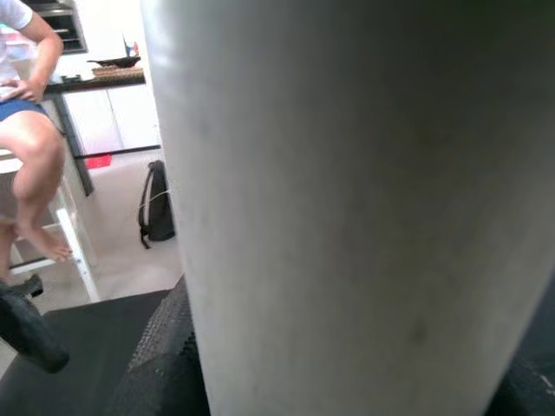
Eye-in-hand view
How far does point [395, 25] lie from the point of view of this shot? [cm] Roughly is fine.
Answer: 4cm from the camera.
How far does point [178, 307] lie from the point of view of this shot? [cm] Roughly is fine.
Answer: 7cm from the camera.
How far does point [197, 223] lie from the point of view of this shot? [cm] Roughly is fine.
Answer: 6cm from the camera.
How far does point [332, 300] lie from the point of view of this shot? [cm] Roughly is fine.
Answer: 5cm from the camera.
How far does point [392, 269] lie from the point of view of this shot? [cm] Roughly is fine.
Answer: 5cm from the camera.
How far does point [276, 76] lie from the point of view of this shot? [cm] Roughly is fine.
Answer: 4cm from the camera.
Camera distance of point [388, 328]? [cm] Roughly is fine.
Answer: It's roughly 5cm from the lens.
